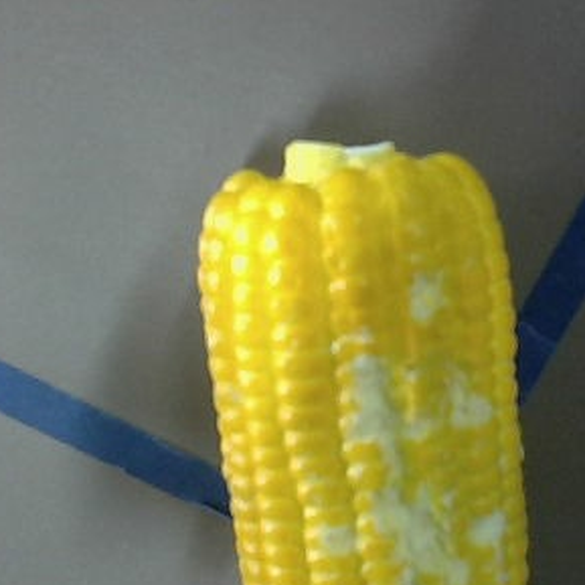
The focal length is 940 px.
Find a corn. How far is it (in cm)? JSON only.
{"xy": [355, 274], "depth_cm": 13.3}
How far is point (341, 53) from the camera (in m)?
0.170
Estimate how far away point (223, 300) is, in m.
0.144
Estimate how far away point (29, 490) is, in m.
0.191
